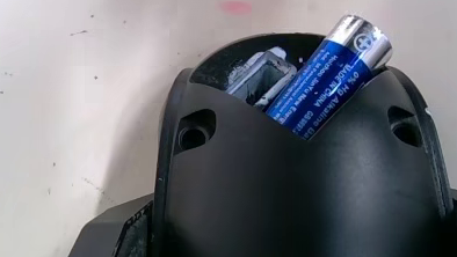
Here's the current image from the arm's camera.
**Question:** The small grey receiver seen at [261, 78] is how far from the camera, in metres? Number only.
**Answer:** 0.098

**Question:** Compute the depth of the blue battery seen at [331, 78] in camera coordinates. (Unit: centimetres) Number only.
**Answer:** 9.0

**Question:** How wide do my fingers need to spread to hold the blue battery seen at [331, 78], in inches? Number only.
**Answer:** 0.4

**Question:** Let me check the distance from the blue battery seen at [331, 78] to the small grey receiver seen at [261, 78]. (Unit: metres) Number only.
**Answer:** 0.016

